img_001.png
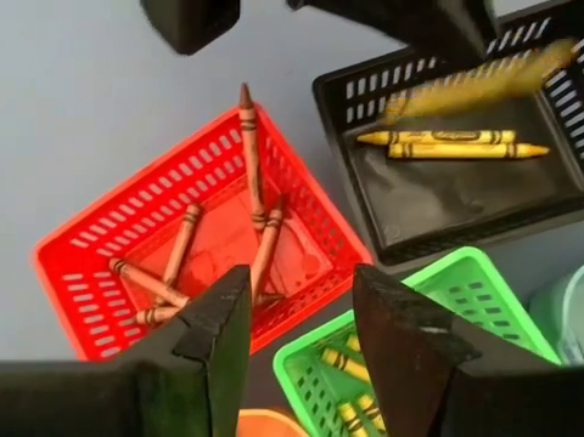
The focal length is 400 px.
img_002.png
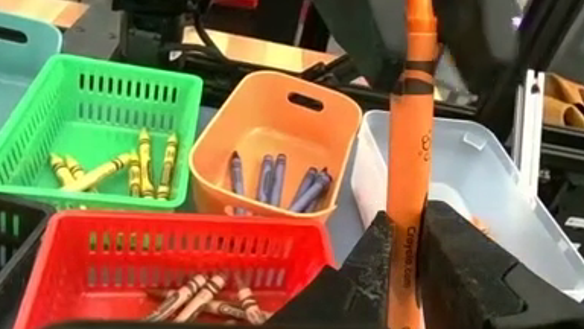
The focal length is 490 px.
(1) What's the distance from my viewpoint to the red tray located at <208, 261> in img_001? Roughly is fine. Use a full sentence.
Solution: Relative to the camera, the red tray located at <208, 261> in img_001 sits at a depth of 254 millimeters.
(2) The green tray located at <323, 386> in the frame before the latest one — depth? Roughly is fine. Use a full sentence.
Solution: The green tray located at <323, 386> in the frame before the latest one has a depth from the camera of 227 millimeters.
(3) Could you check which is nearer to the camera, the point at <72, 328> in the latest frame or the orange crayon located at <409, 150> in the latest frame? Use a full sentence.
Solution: Between the point at <72, 328> in the latest frame and the orange crayon located at <409, 150> in the latest frame, the one closer to the camera is the point at <72, 328> in the latest frame.
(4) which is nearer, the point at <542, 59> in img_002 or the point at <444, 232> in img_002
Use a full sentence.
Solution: Of the point at <542, 59> in img_002 and the point at <444, 232> in img_002, the shallower in depth is the point at <444, 232> in img_002.
